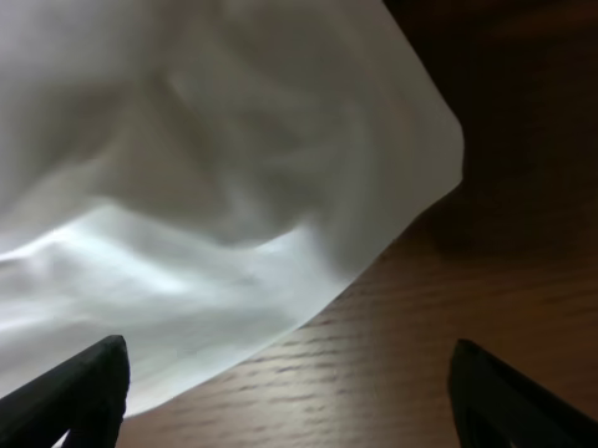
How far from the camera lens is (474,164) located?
0.119 metres

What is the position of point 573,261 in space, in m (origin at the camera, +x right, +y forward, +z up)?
(0.085, 0.126, -0.012)

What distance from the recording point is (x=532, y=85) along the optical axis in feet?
0.371

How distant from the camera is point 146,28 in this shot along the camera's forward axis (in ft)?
0.342

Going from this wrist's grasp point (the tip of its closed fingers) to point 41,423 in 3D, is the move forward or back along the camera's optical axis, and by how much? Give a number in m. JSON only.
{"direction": "back", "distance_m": 0.032}

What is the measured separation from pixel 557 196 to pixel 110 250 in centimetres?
13.3

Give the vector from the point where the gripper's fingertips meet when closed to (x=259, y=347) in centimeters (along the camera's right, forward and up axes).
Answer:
(-1.0, 3.9, -0.7)

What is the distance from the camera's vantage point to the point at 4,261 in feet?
0.389

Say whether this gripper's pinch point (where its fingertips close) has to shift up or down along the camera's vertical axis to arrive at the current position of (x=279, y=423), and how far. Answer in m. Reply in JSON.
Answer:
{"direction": "down", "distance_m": 0.037}

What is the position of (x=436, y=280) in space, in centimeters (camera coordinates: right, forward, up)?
(4.3, 12.8, -1.8)

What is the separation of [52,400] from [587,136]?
0.144 meters

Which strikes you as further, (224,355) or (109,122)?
(224,355)

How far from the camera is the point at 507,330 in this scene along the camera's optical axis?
0.132 m

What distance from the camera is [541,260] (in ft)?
0.413

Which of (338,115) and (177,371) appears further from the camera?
(177,371)

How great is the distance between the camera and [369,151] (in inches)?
4.26

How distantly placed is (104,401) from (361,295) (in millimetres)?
78

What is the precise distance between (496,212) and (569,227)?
2.3 cm

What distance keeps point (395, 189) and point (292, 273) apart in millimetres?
37

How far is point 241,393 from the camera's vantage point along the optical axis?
0.140 m

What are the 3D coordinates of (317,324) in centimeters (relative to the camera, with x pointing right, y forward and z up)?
(0.6, 13.3, -3.3)

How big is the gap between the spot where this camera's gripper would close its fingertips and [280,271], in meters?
0.029

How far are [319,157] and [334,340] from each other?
2.44 inches

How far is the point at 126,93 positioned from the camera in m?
0.106

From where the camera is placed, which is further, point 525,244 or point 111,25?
point 525,244
